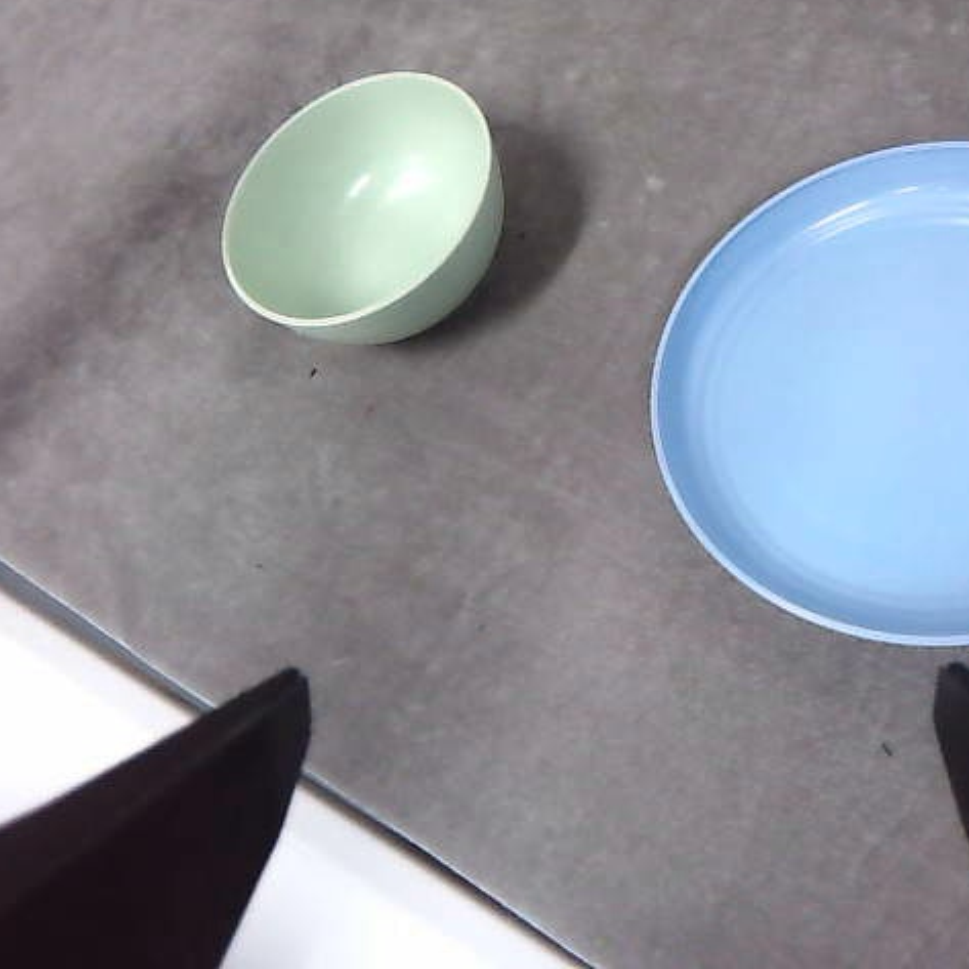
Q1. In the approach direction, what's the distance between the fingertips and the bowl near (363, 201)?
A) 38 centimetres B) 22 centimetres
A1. A

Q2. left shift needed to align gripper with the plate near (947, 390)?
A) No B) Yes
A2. A

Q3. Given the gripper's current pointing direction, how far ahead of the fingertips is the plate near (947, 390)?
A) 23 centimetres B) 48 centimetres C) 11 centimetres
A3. A

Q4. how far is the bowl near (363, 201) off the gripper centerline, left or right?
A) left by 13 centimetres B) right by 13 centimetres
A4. A

